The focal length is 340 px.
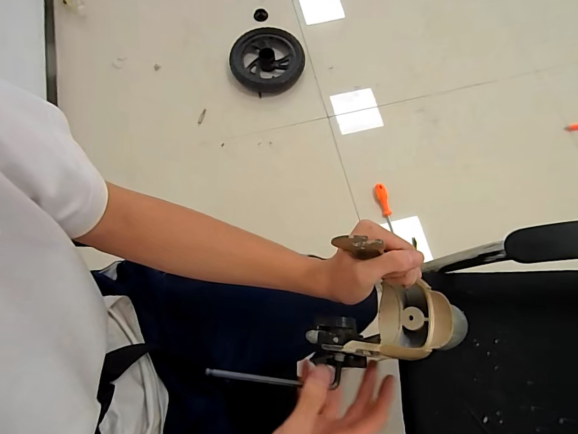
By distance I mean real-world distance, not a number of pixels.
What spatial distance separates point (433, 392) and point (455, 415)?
4.1cm

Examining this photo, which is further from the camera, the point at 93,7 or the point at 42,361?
the point at 93,7

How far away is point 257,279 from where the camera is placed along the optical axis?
1.223 ft

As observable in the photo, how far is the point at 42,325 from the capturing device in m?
0.275

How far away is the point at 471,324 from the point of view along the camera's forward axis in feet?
1.782

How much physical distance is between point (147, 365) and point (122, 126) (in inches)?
39.04

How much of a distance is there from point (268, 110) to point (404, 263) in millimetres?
1024

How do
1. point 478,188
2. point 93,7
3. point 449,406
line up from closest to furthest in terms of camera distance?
1. point 449,406
2. point 478,188
3. point 93,7

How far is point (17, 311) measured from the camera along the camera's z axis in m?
0.260

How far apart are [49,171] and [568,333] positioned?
71.9 cm

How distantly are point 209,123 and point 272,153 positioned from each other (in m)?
0.248

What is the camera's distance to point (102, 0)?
144.5 centimetres

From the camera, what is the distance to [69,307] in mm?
293

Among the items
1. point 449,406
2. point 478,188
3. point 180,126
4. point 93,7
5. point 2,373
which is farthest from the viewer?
point 93,7

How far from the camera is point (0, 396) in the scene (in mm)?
245

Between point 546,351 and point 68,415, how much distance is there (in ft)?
2.083

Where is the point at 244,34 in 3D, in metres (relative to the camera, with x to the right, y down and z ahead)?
(-0.160, -0.659, 1.235)

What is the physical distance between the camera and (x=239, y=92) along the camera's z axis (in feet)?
4.061

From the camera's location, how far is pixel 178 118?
1.204 metres

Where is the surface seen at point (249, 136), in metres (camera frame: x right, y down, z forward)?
(-0.137, -0.281, 1.184)

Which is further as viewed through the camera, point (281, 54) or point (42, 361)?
point (281, 54)

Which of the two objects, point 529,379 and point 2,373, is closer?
point 2,373

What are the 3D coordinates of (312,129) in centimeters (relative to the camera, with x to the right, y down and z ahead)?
(8.3, -30.4, 118.3)
